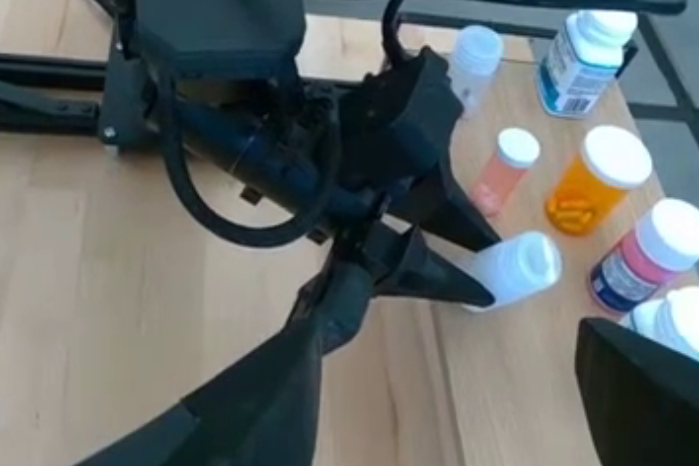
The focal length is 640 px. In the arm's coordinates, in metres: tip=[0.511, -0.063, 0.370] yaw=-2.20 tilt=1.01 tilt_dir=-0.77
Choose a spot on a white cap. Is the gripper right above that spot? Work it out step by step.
White cap: pixel (615, 153)
Going straight down, the gripper lands: below the image
Gap right in the image: about 0.164 m
Gap up in the image: about 0.225 m
Image right, in the arm's axes = (cos(yaw), sin(yaw)) = (cos(-2.20), sin(-2.20)) = (-0.589, -0.808)
Image up, in the arm's axes = (-sin(yaw), cos(yaw)) = (0.808, -0.589)
Move = gap right * image right + gap up * image up = 0.164 * (-0.589, -0.808) + 0.225 * (0.808, -0.589) = (0.085, -0.265) m
Target = tip + move = (0.511, -0.063) + (0.085, -0.265) = (0.596, -0.328) m
Distance to move = sqrt(0.085^2 + (-0.265)^2) = 0.278 m
Lined up (within 0.02 m)? 0.278 >= 0.02, so no
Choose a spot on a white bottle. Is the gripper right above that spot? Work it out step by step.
White bottle: pixel (579, 68)
Going straight down, the gripper lands: below the image
Gap right in the image: about 0.162 m
Gap up in the image: about 0.317 m
Image right, in the arm's axes = (cos(yaw), sin(yaw)) = (cos(-2.20), sin(-2.20)) = (-0.589, -0.808)
Image up, in the arm's axes = (-sin(yaw), cos(yaw)) = (0.808, -0.589)
Move = gap right * image right + gap up * image up = 0.162 * (-0.589, -0.808) + 0.317 * (0.808, -0.589) = (0.161, -0.318) m
Target = tip + move = (0.511, -0.063) + (0.161, -0.318) = (0.672, -0.381) m
Distance to move = sqrt(0.161^2 + (-0.318)^2) = 0.356 m
Lined up (within 0.02 m)? 0.356 >= 0.02, so no
